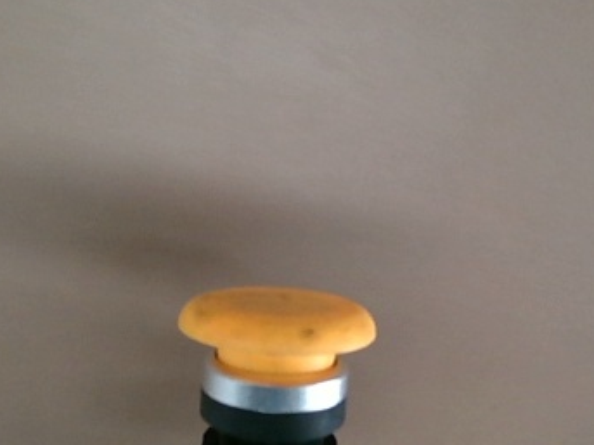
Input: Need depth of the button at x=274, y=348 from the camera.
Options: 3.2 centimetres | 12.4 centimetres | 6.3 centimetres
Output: 12.4 centimetres
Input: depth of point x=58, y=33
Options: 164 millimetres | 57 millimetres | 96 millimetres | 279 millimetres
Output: 279 millimetres
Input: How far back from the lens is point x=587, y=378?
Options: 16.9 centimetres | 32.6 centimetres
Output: 32.6 centimetres
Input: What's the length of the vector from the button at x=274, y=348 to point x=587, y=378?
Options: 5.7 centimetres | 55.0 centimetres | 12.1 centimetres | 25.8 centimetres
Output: 25.8 centimetres
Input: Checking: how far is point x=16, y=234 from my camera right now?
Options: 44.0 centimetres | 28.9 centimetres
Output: 28.9 centimetres
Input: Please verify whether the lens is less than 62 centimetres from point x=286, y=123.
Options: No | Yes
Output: Yes
